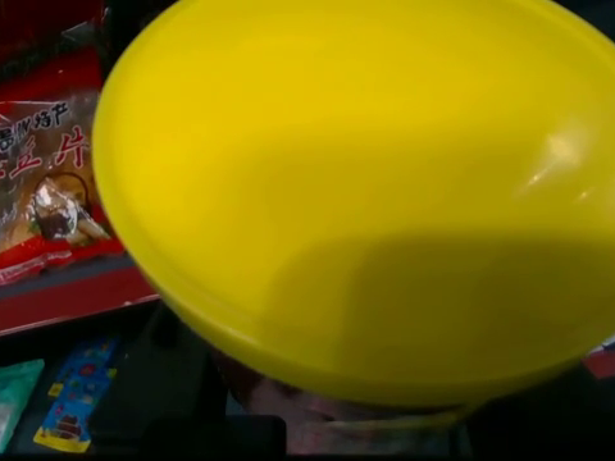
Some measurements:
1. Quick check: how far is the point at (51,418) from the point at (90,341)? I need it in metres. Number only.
0.156
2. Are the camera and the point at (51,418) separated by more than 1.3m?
No
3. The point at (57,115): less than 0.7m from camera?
Yes
